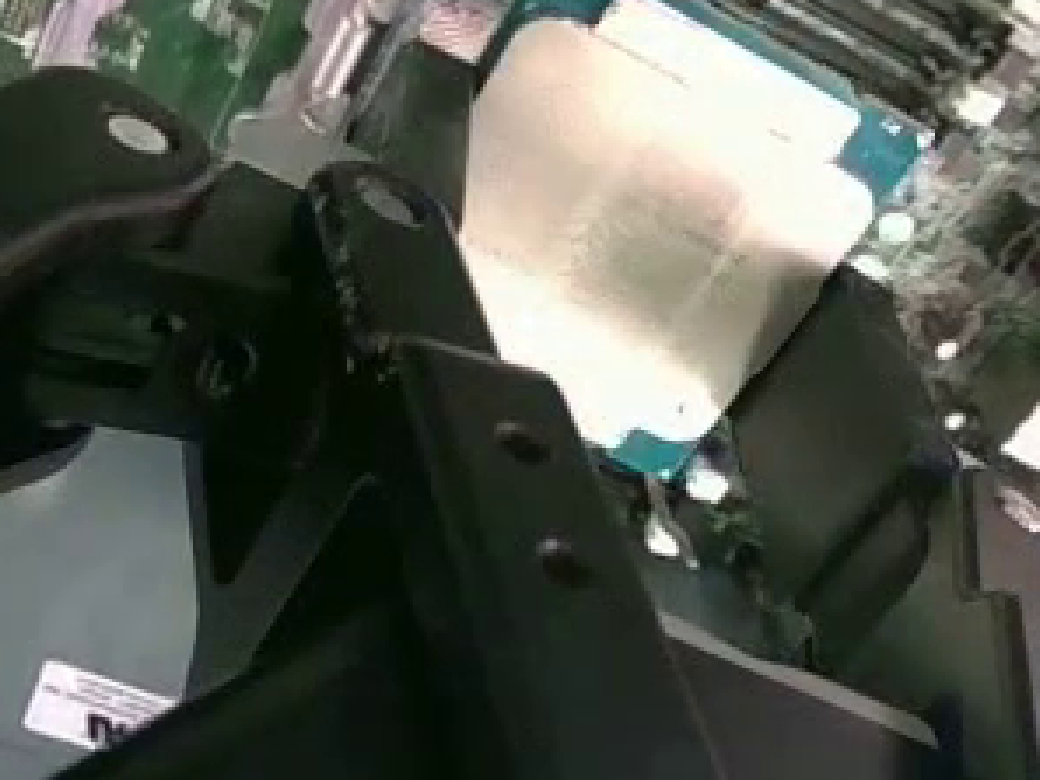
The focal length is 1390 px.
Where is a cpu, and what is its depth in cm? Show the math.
Position in the image: (649, 232)
Opposite edges: (470, 118), (805, 316)
Size in pixels = √((805 - 470)² + (316 - 118)²) = 389 px
True size ≈ 4.2 cm
Depth = focal length · true size / size in pixels = 1390 · 4.2 / 389 = 15.0 cm
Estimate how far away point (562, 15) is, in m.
0.133
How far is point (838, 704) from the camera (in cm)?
9.2
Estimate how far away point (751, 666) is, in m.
0.091
